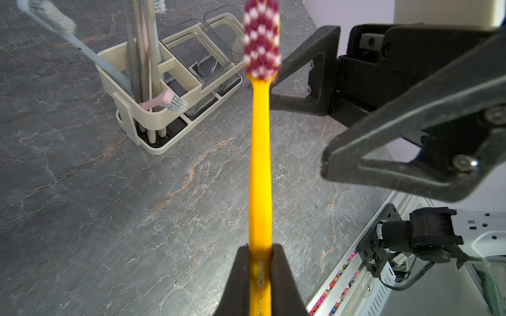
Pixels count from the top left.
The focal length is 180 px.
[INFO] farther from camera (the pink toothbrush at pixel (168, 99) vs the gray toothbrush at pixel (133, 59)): gray toothbrush
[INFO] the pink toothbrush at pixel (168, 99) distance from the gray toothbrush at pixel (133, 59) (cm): 9.9
